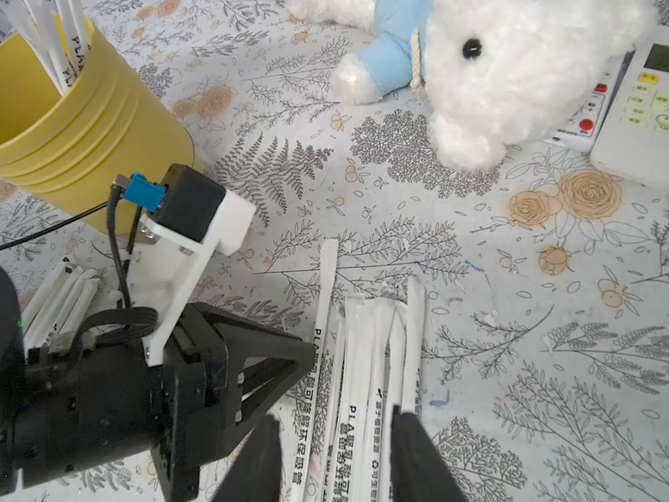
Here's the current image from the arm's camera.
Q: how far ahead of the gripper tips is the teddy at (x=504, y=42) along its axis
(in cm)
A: About 19.3cm
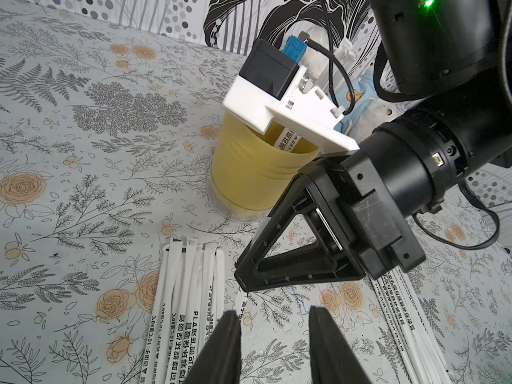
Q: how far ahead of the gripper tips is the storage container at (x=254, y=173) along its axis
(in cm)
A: About 17.4cm
